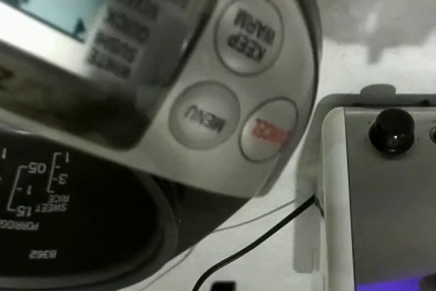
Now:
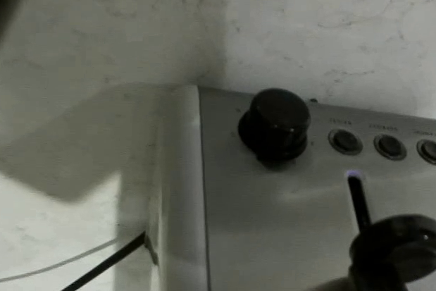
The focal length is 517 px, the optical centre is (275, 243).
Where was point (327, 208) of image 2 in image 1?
[426, 183]
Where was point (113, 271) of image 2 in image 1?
[293, 222]
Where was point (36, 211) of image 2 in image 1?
hidden
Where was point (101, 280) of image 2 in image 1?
[285, 228]
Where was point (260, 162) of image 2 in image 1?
[383, 157]
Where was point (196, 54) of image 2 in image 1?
[342, 85]
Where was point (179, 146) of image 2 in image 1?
[333, 149]
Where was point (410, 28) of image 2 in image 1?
out of view
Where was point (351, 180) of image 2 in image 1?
out of view
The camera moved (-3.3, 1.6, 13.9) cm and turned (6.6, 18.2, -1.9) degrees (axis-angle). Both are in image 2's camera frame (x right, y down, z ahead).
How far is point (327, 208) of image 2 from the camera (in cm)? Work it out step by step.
Same point in image 1: (426, 183)
Lens distortion: small
Corrected for the turn = (426, 183) rotated by (-6.6, -18.2, 1.9) degrees = (258, 247)
Disparity in x = 258 - 327 = -69 px
Pixels from centre = 258 - 275 = -17 px
Depth = (focal length * move right - pixels from centre * move ahead) / disparity = (517 * (-3.3) - (-17) * 13.9) / (-69) = (-1706.1 - (-236.3)) / (-69) = -1469.8 / (-69) = 21.3 cm
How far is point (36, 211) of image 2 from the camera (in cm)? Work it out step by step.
Same point in image 1: hidden, so can't triangulate
Depth ≈ 31.5 cm
